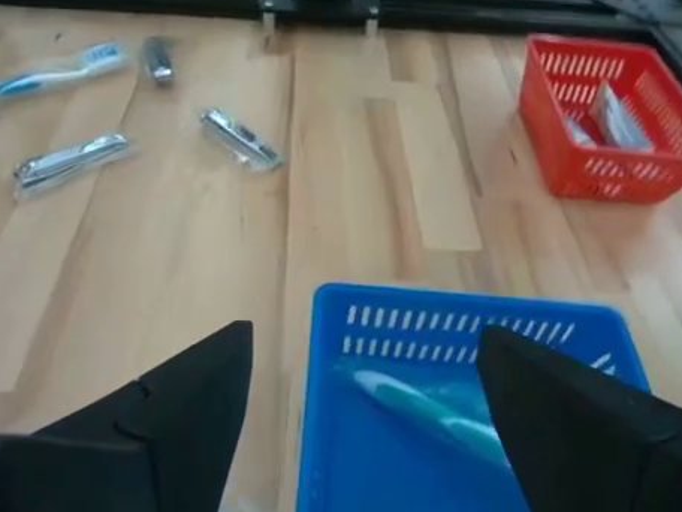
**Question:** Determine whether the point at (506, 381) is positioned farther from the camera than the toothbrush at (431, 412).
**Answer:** no

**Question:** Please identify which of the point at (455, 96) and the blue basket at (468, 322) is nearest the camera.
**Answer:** blue basket at (468, 322)

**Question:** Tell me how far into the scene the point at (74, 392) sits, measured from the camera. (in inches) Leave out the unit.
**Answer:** 9.7

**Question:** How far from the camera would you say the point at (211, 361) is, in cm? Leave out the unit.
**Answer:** 8.2

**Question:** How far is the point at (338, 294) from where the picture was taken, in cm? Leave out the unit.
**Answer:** 23.4

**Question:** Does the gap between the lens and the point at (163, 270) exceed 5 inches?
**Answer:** yes

